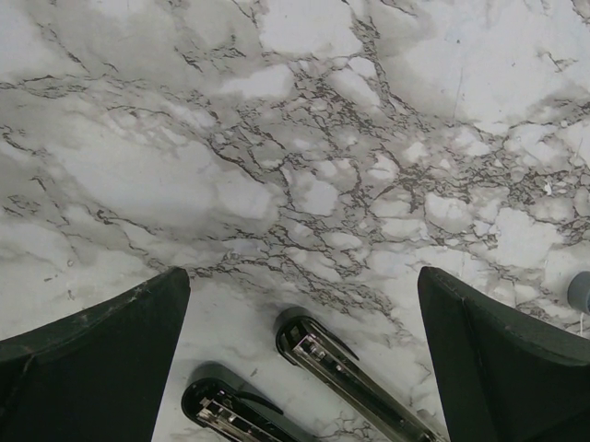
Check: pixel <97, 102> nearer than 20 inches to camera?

yes

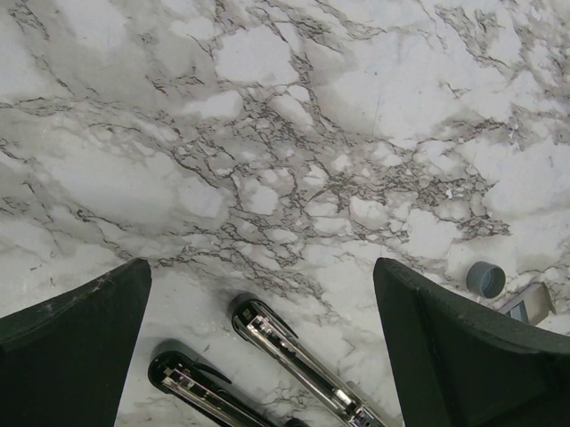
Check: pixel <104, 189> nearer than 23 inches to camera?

yes

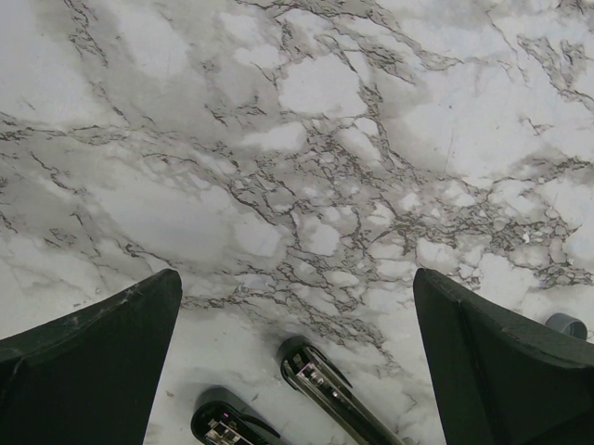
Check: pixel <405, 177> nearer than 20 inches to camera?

yes

